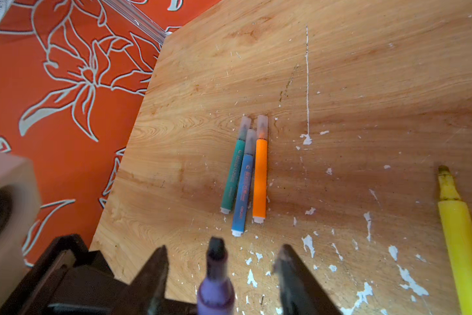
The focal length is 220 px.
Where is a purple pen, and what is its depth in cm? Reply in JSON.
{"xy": [215, 294], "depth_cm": 7.9}
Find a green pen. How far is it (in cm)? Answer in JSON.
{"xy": [233, 175], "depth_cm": 30.8}
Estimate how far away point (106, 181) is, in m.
0.66
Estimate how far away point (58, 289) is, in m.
0.11
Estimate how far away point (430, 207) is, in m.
0.17
